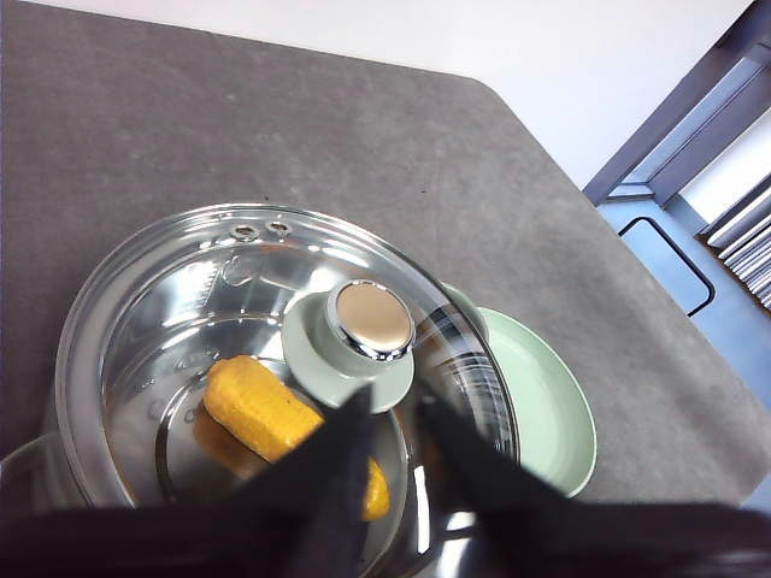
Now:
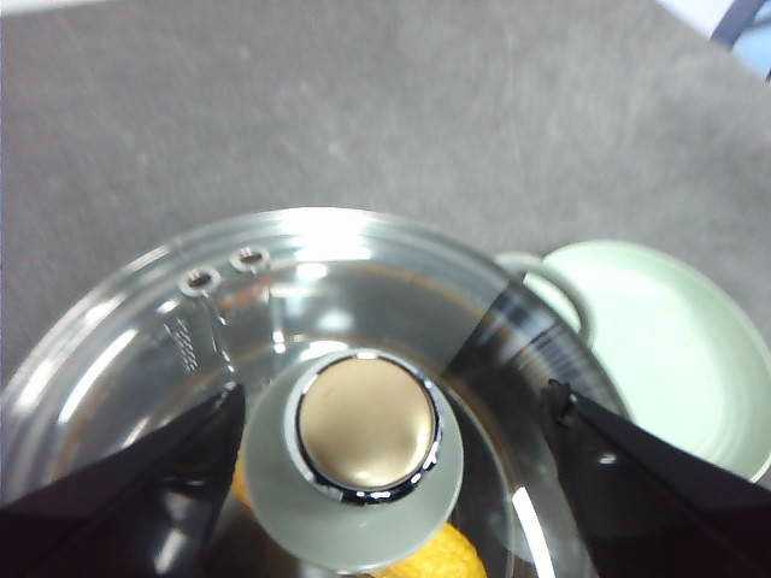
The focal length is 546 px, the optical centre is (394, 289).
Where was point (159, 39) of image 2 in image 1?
[161, 66]
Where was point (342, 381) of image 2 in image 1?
[361, 293]
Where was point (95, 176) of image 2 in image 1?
[91, 157]
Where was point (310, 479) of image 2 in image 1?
[344, 339]
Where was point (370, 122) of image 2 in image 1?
[326, 179]
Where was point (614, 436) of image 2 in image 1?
on the gripper
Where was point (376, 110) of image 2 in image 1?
[332, 172]
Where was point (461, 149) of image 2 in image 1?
[394, 219]
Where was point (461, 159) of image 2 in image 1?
[393, 226]
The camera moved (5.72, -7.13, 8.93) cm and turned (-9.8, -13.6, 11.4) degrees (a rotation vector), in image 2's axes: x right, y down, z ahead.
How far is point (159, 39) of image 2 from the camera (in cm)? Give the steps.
Match in image 1: (161, 66)
Lens distortion: small
Corrected for the turn = (161, 66) rotated by (9.8, 13.6, -11.4) degrees = (243, 12)
Shift in x = 243 - 159 = 84 px
Pixels from centre = 243 - 394 = -151 px
Depth = (focal length * move right - pixels from centre * move ahead) / shift = (546 * 5.72 - (-151) * 8.93) / 84 = (3123.12 - (-1348.43)) / 84 = 4471.55 / 84 = 53.2 cm
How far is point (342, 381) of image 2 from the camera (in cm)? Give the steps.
Match in image 1: (361, 293)
Lens distortion: small
Corrected for the turn = (361, 293) rotated by (9.8, 13.6, -11.4) degrees = (483, 192)
Shift in y = 192 - 381 = -189 px
Pixels from centre = 192 - 289 = -97 px
Depth = (focal length * move down - pixels from centre * move ahead) / shift = (546 * (-7.13) - (-97) * 8.93) / (-189) = (-3892.98 - (-866.21)) / (-189) = -3026.77 / (-189) = 16.0 cm
